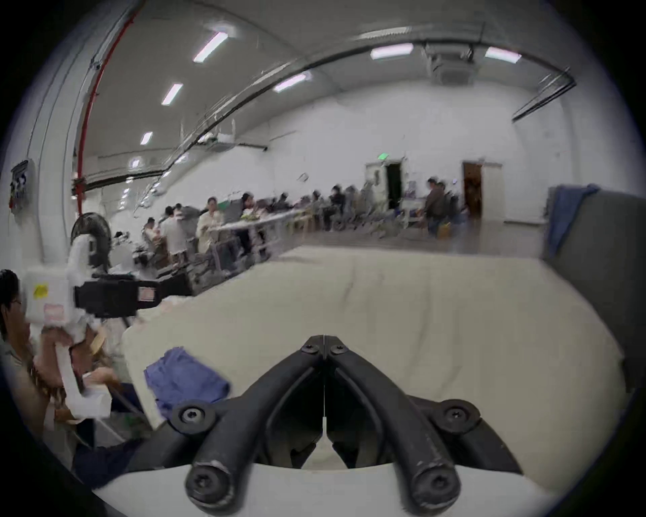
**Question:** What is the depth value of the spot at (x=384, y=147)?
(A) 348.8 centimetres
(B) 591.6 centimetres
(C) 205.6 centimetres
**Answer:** (B) 591.6 centimetres

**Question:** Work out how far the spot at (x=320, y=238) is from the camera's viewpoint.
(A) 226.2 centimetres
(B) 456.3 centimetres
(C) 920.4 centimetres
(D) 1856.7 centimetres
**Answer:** (B) 456.3 centimetres

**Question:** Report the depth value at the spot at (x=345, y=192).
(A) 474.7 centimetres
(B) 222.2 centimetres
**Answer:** (A) 474.7 centimetres

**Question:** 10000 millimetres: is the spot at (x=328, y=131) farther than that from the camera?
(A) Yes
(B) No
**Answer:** (B) No

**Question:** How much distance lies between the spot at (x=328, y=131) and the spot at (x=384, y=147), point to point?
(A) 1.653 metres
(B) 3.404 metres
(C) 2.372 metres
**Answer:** (C) 2.372 metres

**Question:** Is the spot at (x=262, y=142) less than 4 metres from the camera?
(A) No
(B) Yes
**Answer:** (A) No

